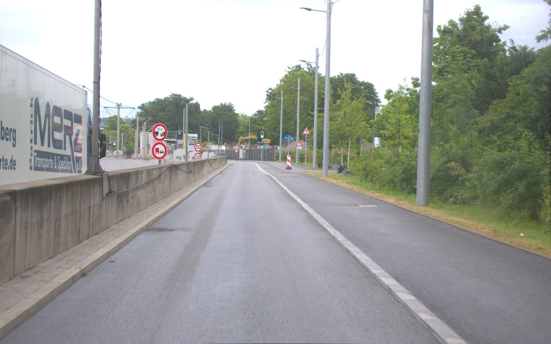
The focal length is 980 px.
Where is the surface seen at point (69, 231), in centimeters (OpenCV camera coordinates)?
(-272, 83, 1310)

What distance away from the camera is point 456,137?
116 ft

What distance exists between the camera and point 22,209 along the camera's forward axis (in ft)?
34.4

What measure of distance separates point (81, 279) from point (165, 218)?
9.95 m

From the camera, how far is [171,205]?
23.7 meters

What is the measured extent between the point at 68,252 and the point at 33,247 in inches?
70.3

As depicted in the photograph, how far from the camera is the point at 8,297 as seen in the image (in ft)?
30.0

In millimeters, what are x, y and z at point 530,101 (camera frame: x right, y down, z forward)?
(8877, -2321, 34044)

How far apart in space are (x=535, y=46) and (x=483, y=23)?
7556 mm

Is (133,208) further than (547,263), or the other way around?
(133,208)

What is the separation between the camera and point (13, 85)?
17.3m

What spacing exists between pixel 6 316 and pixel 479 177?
787 inches

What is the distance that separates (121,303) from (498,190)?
14.7 meters

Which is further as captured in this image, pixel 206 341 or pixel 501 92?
pixel 501 92

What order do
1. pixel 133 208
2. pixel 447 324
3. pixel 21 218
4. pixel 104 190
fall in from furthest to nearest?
1. pixel 133 208
2. pixel 104 190
3. pixel 21 218
4. pixel 447 324

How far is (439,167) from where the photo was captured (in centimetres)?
2841

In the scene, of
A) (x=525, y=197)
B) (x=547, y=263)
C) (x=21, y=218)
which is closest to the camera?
(x=21, y=218)

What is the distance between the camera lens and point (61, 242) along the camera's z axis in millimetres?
12641

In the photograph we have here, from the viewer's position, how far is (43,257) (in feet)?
38.1

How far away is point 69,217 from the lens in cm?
1309

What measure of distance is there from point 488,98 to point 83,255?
26.5 meters

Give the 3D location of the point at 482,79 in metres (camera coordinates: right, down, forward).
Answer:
(8.07, -3.42, 38.04)

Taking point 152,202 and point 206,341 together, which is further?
point 152,202
